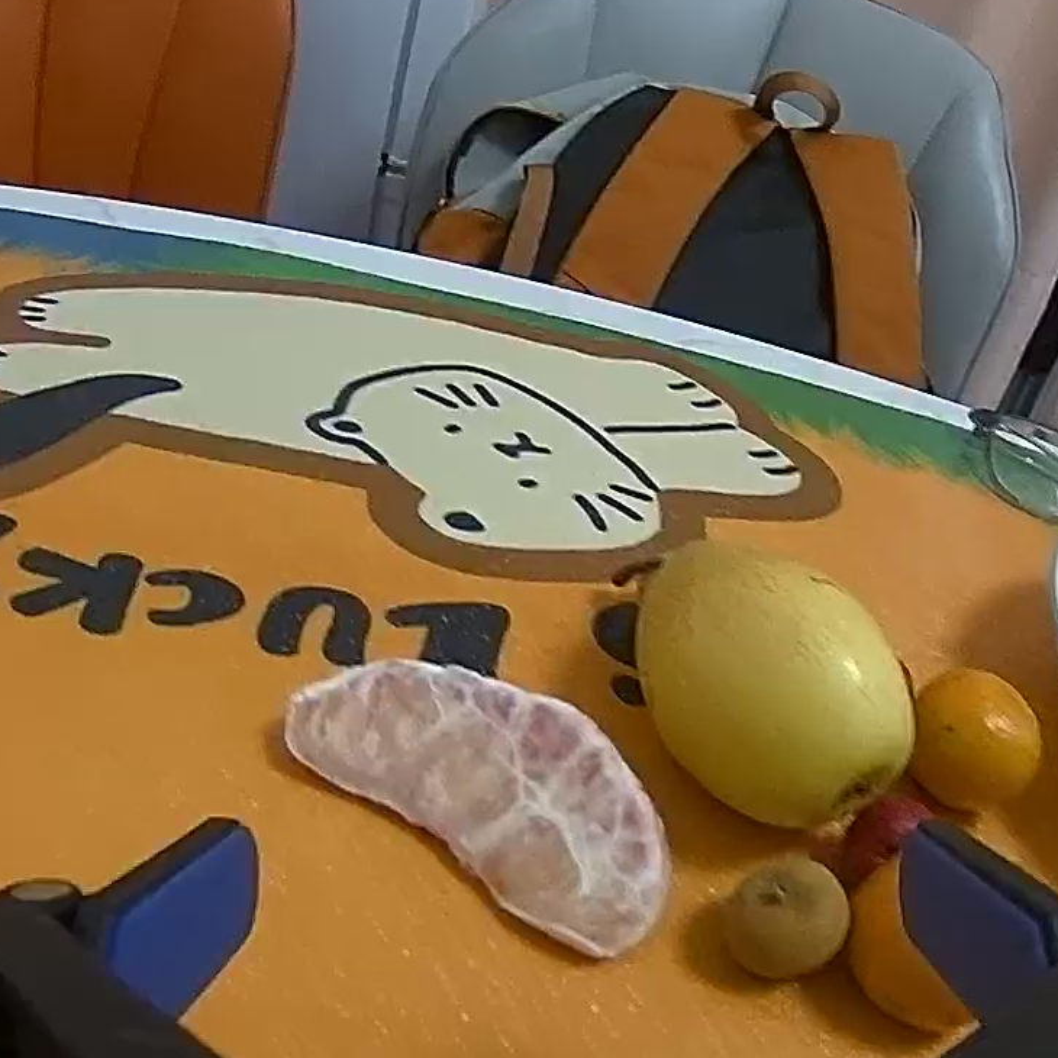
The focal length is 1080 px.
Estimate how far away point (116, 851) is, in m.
0.213
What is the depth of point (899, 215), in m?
0.715
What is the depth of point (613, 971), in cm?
22.3
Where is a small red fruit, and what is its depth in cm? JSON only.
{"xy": [870, 841], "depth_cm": 24.9}
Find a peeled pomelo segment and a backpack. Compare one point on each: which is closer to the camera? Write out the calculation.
Peeled pomelo segment: at (507, 776), depth ≈ 23.9 cm
Backpack: at (677, 200), depth ≈ 70.6 cm
Compare the depths: 23.9 < 70.6
Answer: peeled pomelo segment
